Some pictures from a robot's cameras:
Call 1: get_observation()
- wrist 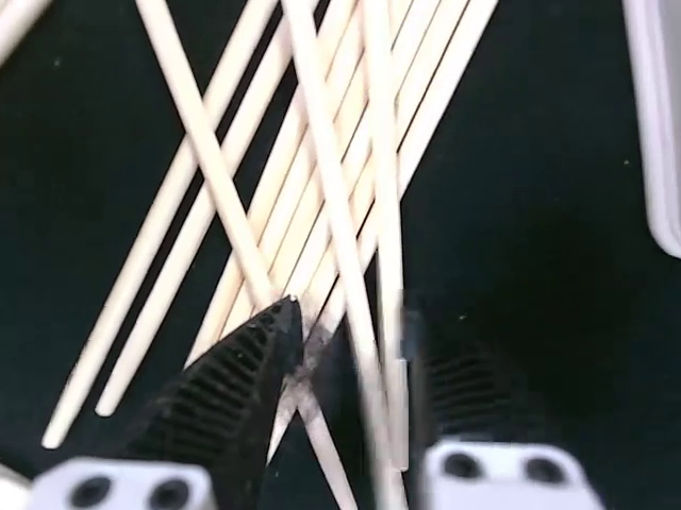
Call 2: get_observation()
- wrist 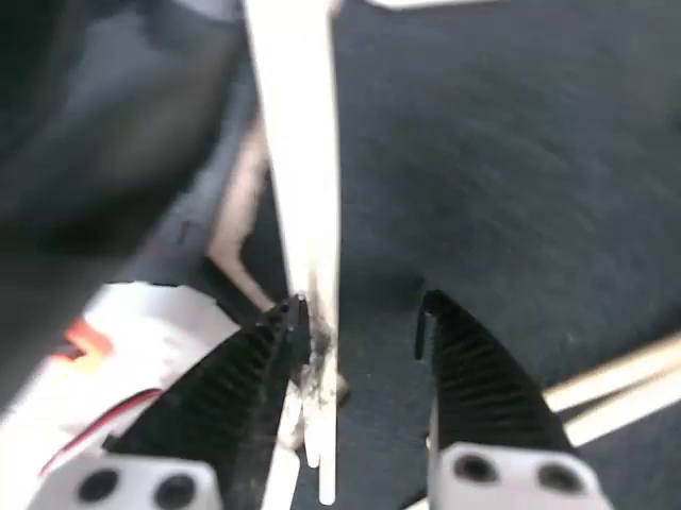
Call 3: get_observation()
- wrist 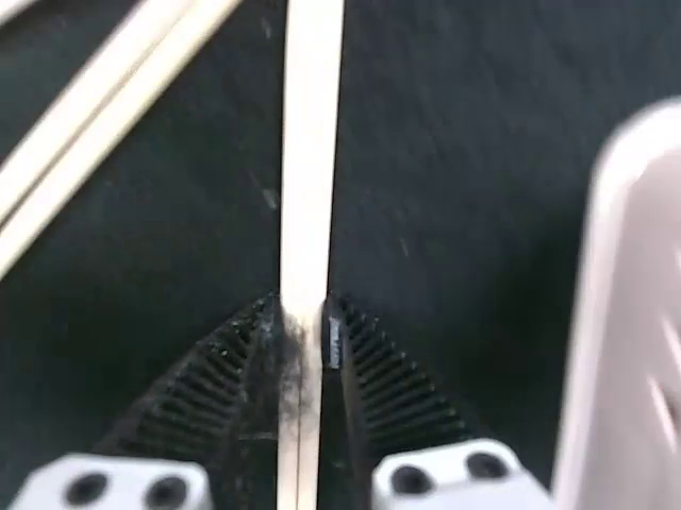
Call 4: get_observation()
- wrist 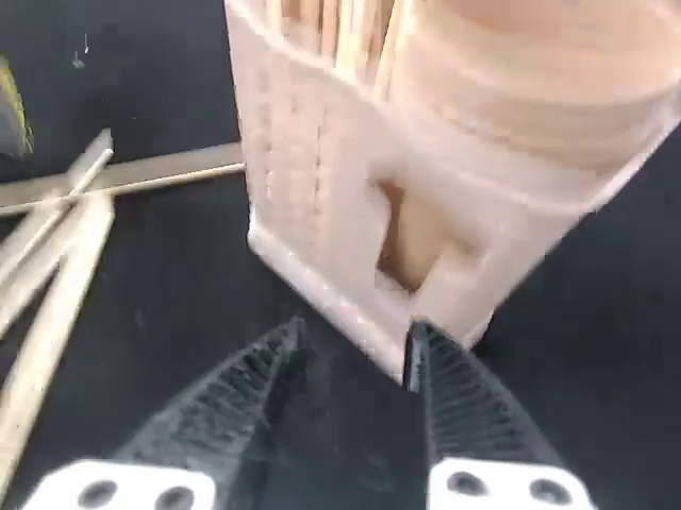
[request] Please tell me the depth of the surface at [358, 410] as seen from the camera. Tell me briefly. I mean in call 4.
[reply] Maybe 230 mm.
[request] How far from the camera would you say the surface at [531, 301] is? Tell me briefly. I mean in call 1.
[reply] Maybe 134 mm.
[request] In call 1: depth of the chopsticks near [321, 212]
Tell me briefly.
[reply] Somewhere near 123 mm.
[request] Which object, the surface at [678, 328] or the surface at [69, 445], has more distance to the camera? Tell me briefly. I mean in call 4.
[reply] Probably the surface at [678, 328].
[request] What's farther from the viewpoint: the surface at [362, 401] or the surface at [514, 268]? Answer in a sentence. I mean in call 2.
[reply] The surface at [362, 401] is the farther one.
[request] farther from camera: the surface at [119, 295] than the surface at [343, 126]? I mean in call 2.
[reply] Yes
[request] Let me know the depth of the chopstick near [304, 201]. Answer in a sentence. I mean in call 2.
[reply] The depth is 116 mm.
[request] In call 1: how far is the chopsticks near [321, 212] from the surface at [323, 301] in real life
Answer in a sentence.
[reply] The distance is about 24 mm.
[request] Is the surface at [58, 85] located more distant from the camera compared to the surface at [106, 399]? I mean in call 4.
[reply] Yes
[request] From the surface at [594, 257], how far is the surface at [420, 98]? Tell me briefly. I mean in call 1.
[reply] 65 mm
